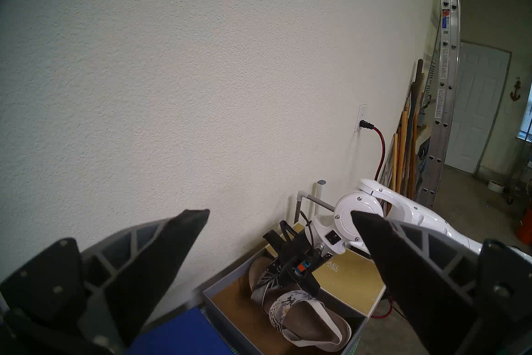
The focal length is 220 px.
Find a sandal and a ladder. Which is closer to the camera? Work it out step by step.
Sandal: pixel (299, 315), depth ≈ 37.2 cm
Ladder: pixel (428, 181), depth ≈ 190.6 cm
Compare the depths: 37.2 < 190.6
Closer to the camera: sandal
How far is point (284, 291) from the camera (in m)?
0.42
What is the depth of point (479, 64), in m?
3.11
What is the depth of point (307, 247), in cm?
37.2
